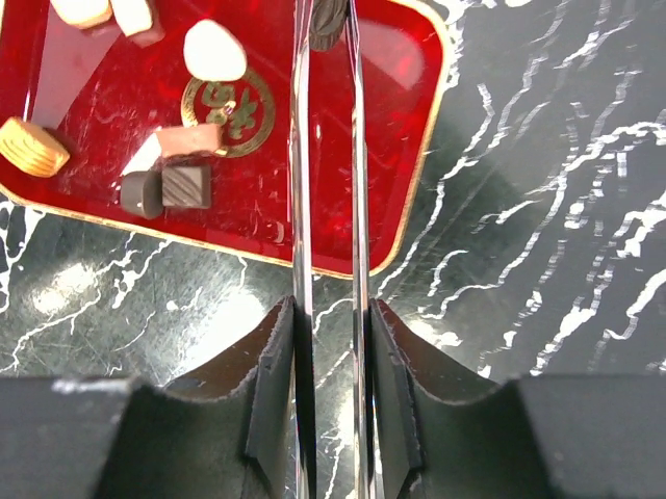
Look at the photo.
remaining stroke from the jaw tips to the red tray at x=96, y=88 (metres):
0.143
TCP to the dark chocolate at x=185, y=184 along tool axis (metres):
0.101
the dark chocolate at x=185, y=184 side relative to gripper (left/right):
left
